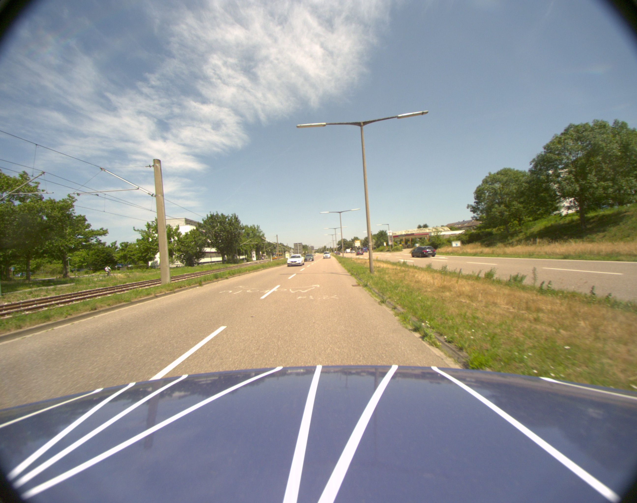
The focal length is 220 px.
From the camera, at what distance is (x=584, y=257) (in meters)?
13.5

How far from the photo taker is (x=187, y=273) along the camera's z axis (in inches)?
1213

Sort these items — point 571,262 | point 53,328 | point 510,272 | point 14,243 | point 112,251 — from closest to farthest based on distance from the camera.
point 53,328 < point 510,272 < point 571,262 < point 14,243 < point 112,251

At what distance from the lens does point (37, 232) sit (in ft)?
71.6

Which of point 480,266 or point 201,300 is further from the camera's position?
point 480,266

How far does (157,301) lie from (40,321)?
3.23 m

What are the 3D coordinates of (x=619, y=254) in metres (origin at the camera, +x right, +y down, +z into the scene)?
(16.63, 0.03, 12.40)

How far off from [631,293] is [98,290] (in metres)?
27.3

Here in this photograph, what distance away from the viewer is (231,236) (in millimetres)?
57848

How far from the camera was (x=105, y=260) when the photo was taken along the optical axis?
59046mm

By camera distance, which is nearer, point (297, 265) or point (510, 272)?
point (510, 272)

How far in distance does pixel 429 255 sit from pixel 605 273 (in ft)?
56.6

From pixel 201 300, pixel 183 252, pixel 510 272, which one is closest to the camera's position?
pixel 201 300

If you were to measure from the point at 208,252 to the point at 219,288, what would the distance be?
68446mm

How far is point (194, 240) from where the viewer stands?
185 ft

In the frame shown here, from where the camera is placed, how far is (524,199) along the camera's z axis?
1073 inches

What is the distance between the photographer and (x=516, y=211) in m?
32.0

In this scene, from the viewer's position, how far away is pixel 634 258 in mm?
11292

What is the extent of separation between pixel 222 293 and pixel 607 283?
14.3 meters

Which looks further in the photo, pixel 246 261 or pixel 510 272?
pixel 246 261

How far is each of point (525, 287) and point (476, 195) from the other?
31839 millimetres

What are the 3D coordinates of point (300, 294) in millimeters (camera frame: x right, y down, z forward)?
(-767, 1621, 8878)

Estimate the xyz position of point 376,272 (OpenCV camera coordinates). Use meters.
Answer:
(3.57, 1.15, 14.05)
